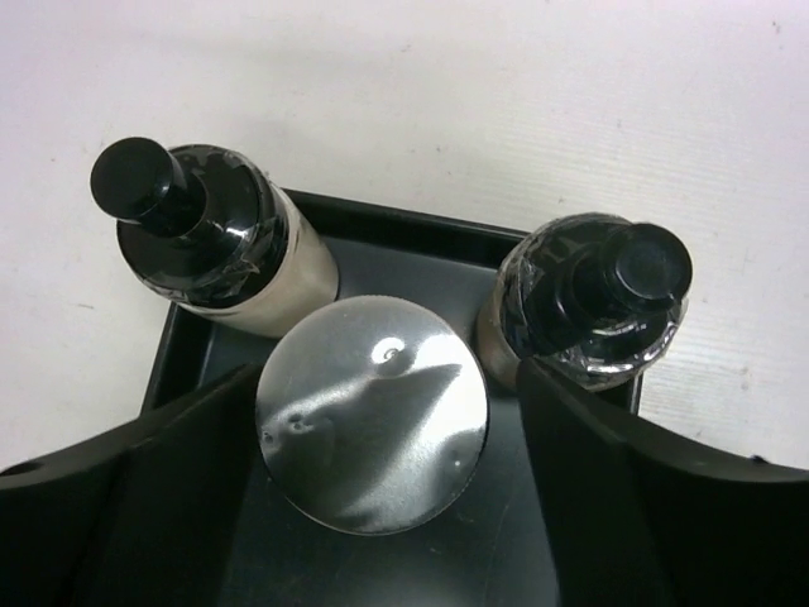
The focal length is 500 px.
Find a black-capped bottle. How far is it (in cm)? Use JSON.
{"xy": [211, 234], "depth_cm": 16.4}
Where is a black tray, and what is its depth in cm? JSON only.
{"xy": [478, 555], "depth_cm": 25.1}
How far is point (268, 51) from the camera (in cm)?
30.7
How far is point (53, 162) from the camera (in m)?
0.303
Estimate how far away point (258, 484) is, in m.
0.263
